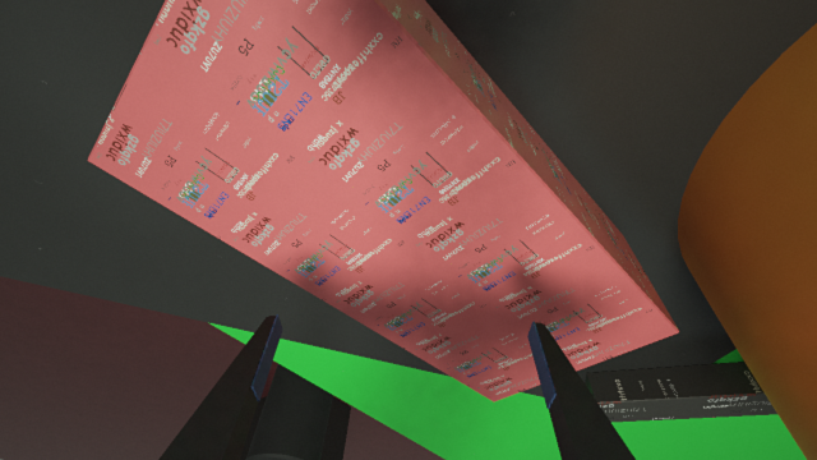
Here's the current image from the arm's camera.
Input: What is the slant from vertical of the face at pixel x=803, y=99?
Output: 4 deg
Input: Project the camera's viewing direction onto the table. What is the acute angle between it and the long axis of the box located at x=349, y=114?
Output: 48 deg
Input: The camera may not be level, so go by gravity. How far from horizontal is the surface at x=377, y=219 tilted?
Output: 0 deg
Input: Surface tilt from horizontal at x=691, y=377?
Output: 90 deg
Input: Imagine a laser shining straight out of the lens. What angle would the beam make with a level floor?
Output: 50 deg
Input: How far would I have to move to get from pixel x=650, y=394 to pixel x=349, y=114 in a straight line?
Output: 0.334 m
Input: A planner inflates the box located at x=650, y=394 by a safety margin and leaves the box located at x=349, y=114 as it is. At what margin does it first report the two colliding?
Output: 0.129 m
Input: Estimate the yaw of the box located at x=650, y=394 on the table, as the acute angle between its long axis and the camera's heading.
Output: 74 deg
